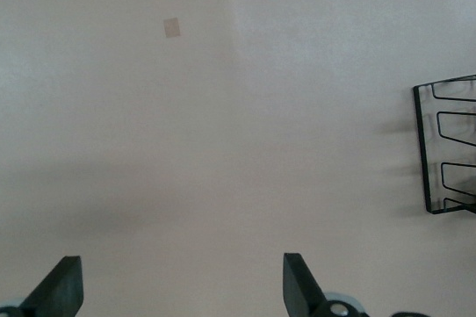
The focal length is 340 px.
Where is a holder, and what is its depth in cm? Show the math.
Pixel: (454, 146)
Edges: (448, 79), (448, 212)
Span in the image = 212 - 79 = 133 px
Physical span ≈ 23.0 cm
Depth = focal length * physical span / span in the image = 340 * 23.0 / 133 = 58.8 cm
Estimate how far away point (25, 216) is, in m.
0.59
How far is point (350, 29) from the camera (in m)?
0.56
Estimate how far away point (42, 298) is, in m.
0.12
